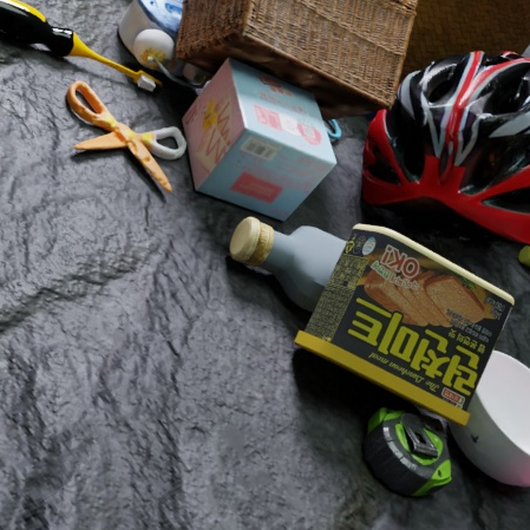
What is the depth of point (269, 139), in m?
0.871
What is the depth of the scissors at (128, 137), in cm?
87.0
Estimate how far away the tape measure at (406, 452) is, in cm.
76.5
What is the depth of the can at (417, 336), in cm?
79.8
